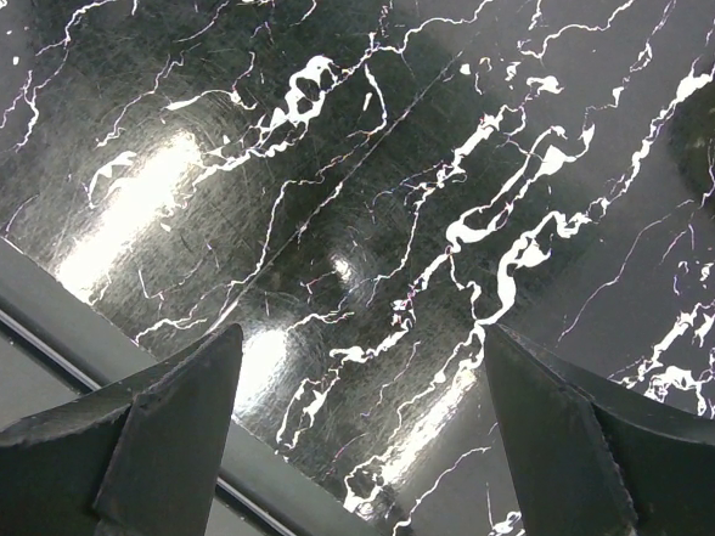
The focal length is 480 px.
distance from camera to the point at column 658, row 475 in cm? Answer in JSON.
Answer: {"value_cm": 6.1}
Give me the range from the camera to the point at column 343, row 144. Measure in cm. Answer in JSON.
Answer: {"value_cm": 28.9}
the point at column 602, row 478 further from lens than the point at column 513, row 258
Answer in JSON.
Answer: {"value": false}
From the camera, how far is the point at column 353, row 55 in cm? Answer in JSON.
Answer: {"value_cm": 28.7}
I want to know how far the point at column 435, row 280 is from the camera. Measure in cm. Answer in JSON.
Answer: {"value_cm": 29.9}
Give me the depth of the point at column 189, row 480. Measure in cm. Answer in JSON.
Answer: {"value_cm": 10.6}
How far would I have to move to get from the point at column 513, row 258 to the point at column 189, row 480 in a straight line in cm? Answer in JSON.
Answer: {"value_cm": 24.7}
